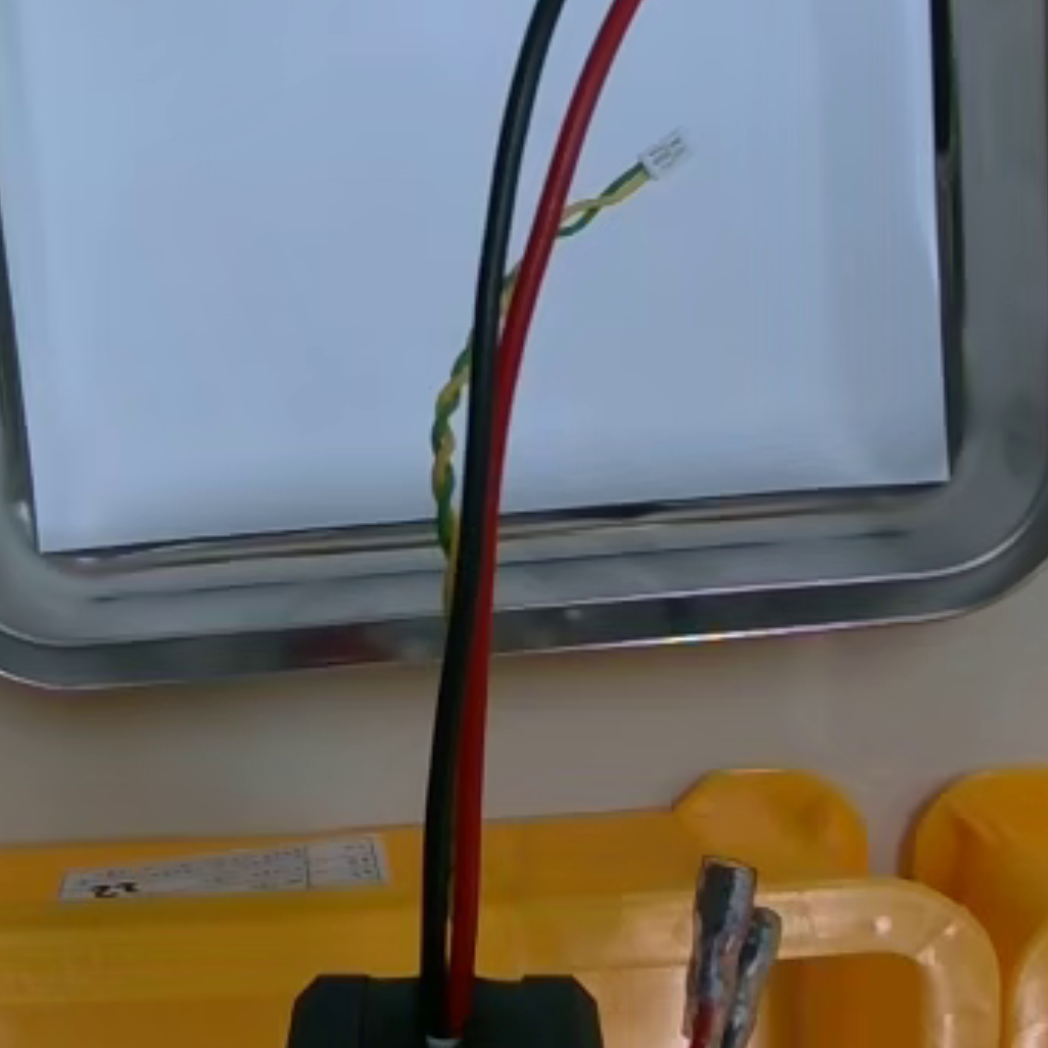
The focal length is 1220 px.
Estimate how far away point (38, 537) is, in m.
0.283
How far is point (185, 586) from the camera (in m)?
0.277
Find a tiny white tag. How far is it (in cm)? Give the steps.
Position in the image: (360, 859)
Endpoints: (61, 880), (385, 861)
Size in pixels = √((385 − 61)² + (880 − 861)²) = 325 px
Real size ≈ 7.4 cm
Distance = focal length × real size / size in pixels = 1220 × 7.4 / 325 = 27.8 cm
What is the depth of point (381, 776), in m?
0.295
